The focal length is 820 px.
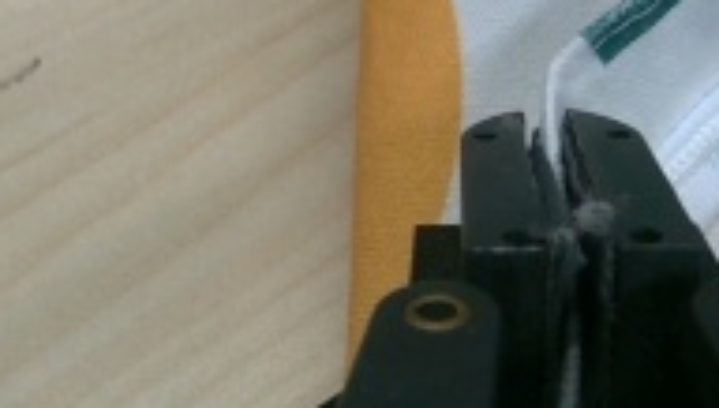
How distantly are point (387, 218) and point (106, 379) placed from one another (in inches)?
2.17

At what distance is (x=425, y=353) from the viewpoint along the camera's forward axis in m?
0.067

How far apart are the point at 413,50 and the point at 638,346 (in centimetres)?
9.5

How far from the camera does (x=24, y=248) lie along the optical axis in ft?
0.525

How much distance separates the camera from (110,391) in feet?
0.490

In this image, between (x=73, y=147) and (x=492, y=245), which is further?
(x=73, y=147)

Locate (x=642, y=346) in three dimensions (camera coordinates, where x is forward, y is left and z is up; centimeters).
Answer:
(7.6, -2.7, -1.4)

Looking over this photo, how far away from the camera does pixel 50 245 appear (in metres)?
0.160

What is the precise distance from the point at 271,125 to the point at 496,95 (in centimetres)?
4.6

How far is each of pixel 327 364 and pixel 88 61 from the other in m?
0.081

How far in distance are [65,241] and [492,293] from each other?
0.104m

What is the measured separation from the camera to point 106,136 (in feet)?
0.552

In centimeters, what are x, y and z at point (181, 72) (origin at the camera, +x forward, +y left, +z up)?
(17.4, 3.6, 2.7)

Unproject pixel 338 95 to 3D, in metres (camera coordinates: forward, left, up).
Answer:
(0.171, 0.004, 0.023)

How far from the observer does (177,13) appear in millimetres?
179

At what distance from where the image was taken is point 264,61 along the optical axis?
174 mm

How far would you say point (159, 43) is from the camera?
176 mm

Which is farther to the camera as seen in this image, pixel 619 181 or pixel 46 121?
pixel 46 121

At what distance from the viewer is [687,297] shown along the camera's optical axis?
0.074 meters

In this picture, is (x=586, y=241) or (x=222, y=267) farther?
(x=222, y=267)
